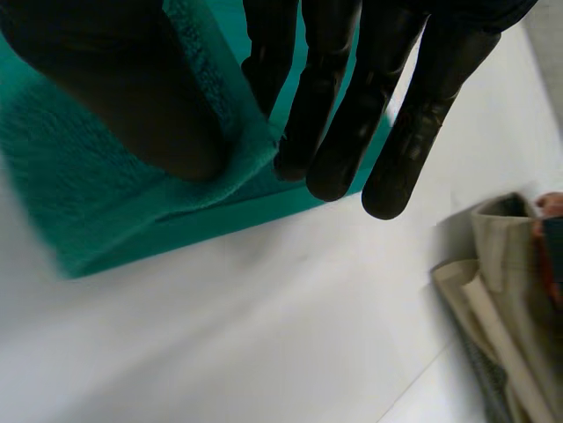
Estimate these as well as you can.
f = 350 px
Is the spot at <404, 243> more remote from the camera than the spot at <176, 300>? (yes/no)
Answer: Yes.
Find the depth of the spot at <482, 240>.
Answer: Roughly 270mm.
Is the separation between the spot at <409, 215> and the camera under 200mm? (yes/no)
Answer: No.
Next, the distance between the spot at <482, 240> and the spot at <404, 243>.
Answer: roughly 60mm
